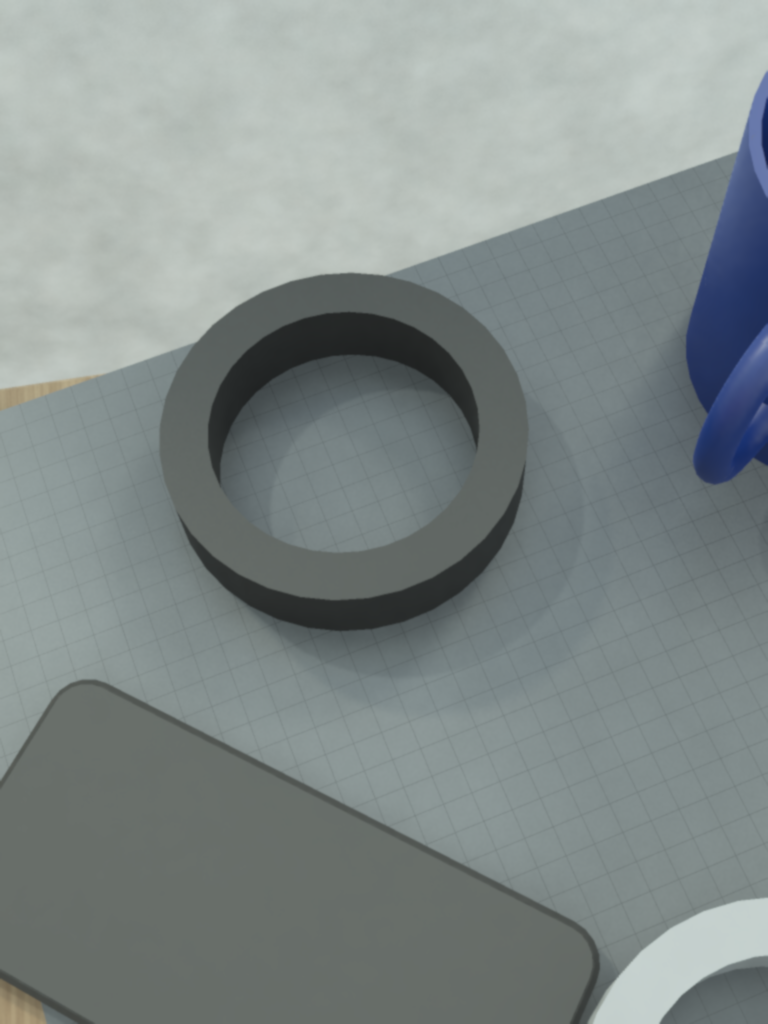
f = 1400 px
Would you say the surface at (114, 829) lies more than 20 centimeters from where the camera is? yes
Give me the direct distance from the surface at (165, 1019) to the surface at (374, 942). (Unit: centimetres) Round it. 5
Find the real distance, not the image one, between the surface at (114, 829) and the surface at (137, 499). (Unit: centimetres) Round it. 10
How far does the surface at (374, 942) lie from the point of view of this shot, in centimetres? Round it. 35
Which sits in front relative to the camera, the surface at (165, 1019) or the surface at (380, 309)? surface at (165, 1019)
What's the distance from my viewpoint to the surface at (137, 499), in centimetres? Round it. 41
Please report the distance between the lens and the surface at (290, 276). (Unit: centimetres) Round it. 93
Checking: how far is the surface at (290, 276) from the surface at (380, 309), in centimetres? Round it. 54
